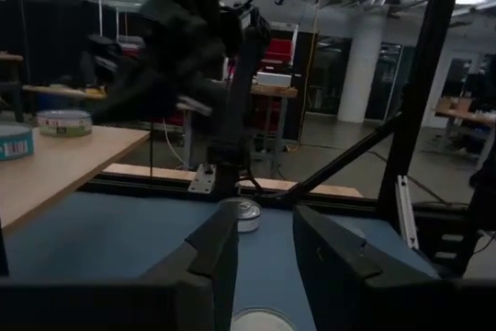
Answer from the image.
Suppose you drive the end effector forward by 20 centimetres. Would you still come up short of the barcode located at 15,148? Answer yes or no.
Yes.
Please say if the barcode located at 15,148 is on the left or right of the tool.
Left.
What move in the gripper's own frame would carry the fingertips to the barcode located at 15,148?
Left by 30.5 centimetres, then down by 5.1 centimetres, then forward by 26.9 centimetres.
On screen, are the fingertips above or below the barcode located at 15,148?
Below.
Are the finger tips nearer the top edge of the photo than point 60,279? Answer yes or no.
Yes.
